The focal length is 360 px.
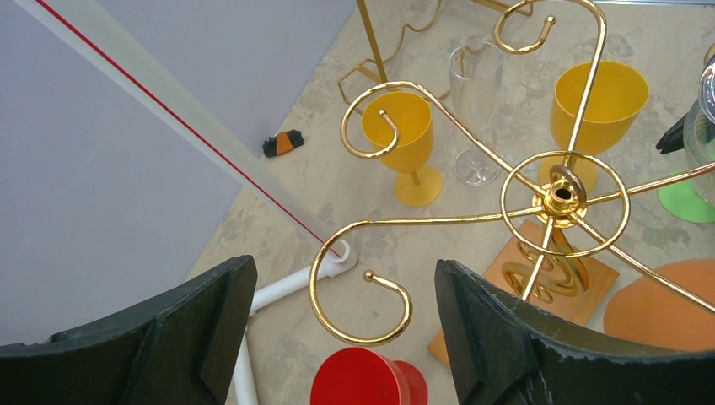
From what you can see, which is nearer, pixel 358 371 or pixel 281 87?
pixel 358 371

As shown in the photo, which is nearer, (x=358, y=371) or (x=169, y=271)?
(x=358, y=371)

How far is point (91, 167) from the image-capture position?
1.465 ft

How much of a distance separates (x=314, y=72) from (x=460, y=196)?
1.354 ft

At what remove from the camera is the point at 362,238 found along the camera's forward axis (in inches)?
21.68

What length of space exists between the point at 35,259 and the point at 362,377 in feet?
1.347

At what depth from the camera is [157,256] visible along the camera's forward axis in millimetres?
557

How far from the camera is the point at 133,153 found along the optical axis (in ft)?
1.593

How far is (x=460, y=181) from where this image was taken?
545mm

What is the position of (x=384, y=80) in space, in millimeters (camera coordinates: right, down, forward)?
(35, -209, 603)

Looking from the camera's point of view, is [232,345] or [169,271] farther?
[169,271]

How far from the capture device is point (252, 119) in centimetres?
64.5

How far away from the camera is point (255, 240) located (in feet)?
1.983

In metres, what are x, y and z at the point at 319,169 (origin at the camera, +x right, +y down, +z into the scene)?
(-0.075, -0.063, 0.630)

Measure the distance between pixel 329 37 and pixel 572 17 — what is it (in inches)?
17.96

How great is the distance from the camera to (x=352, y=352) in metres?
0.322

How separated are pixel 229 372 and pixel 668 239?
52.1 cm

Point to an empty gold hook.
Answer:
[314, 278]
